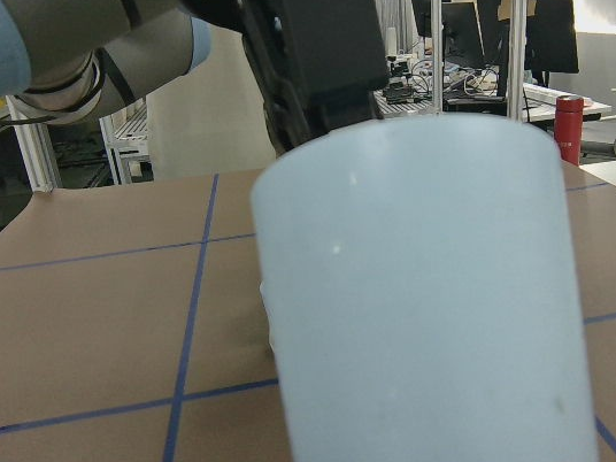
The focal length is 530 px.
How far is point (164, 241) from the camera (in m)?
0.95
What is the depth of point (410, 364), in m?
0.14
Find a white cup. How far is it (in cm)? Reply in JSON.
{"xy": [421, 293], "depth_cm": 13.4}
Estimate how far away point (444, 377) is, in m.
0.13
